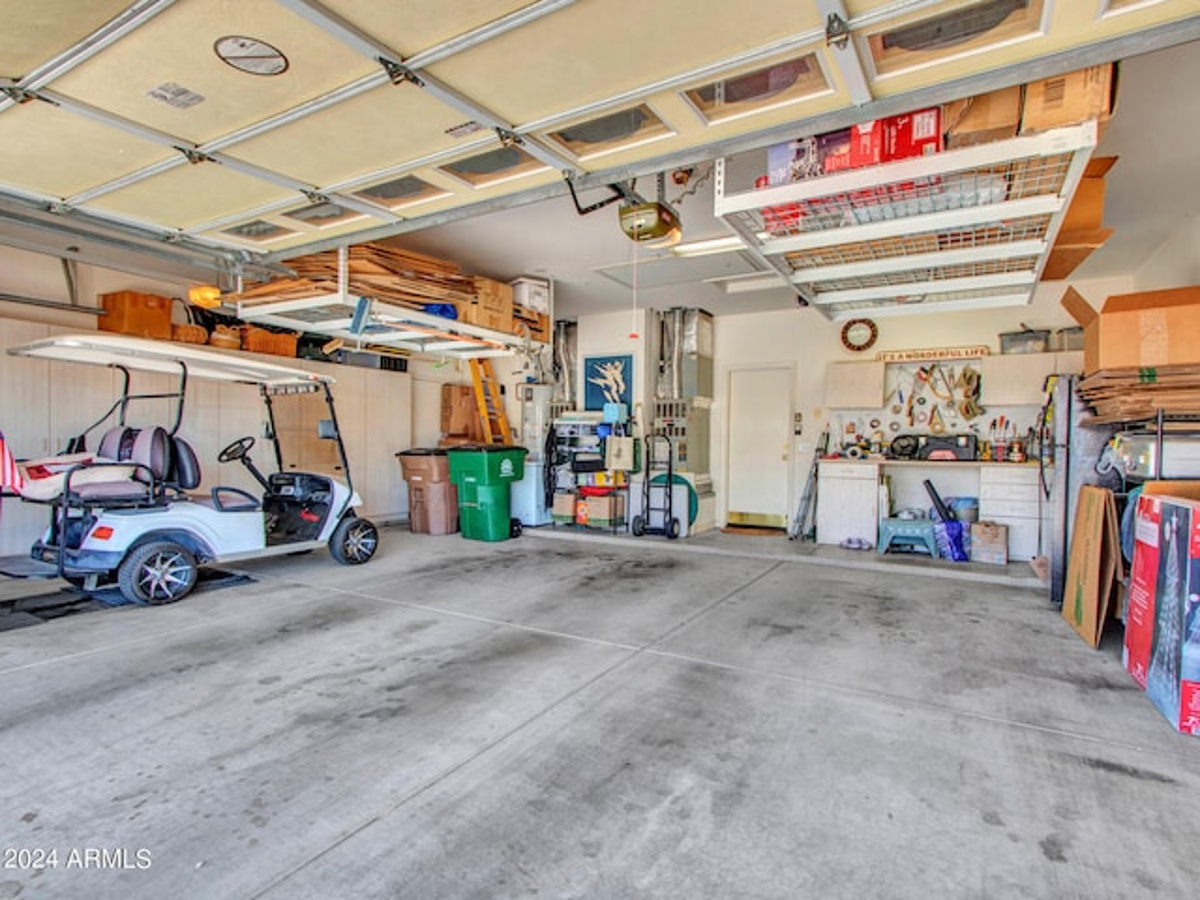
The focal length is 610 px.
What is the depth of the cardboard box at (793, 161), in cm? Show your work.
Edges: (766, 168), (819, 156)
Physical span ~ 27.0 cm
Span in pixels = sqrt((819 - 766)**2 + (168 - 156)**2) = 54 px
Depth = focal length * physical span / span in pixels = 610 * 27.0 / 54 = 305.0 cm
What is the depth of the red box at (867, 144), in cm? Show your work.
Edges: (867, 122), (867, 166)
Physical span ~ 20.8 cm
Span in pixels = 166 - 122 = 44 px
Depth = focal length * physical span / span in pixels = 610 * 20.8 / 44 = 288.4 cm
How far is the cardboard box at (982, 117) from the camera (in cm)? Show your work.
Edges: (943, 125), (1021, 110)
Physical span ~ 34.9 cm
Span in pixels = sqrt((1021 - 943)**2 + (125 - 110)**2) = 79 px
Depth = focal length * physical span / span in pixels = 610 * 34.9 / 79 = 269.5 cm
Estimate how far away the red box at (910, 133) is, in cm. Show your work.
Edges: (883, 132), (942, 132)
Physical span ~ 26.7 cm
Span in pixels = 942 - 883 = 59 px
Depth = focal length * physical span / span in pixels = 610 * 26.7 / 59 = 276.1 cm
